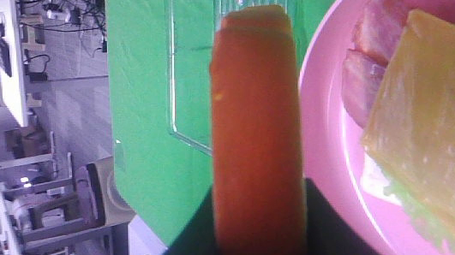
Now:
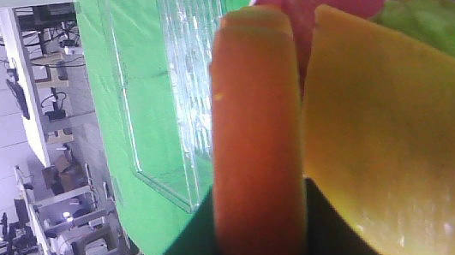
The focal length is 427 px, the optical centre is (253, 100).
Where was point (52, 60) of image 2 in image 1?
[31, 21]
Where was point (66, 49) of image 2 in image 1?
[49, 12]
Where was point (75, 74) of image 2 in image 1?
[54, 40]
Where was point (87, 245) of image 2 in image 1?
[45, 212]
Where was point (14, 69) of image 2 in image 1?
[1, 24]
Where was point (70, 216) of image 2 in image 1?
[28, 182]
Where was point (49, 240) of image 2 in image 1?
[5, 202]
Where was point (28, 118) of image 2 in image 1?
[10, 75]
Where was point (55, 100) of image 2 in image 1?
[27, 63]
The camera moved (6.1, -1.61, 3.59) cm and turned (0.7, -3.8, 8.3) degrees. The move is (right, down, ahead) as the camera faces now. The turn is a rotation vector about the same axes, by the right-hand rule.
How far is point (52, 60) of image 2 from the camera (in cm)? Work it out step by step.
Same point in image 1: (31, 21)
Lens distortion: small
Without the rotation = (31, 21) rotated by (-0.7, 3.8, -8.3) degrees = (58, 59)
Disparity in x = 58 − 52 = 6 px, too small to triangulate
Estimated depth ≈ 484.9 cm
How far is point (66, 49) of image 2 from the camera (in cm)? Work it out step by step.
Same point in image 1: (49, 12)
Lens distortion: small
Without the rotation = (49, 12) rotated by (-0.7, 3.8, -8.3) degrees = (73, 47)
Disparity in x = 73 − 66 = 7 px, too small to triangulate
Estimated depth ≈ 432.3 cm
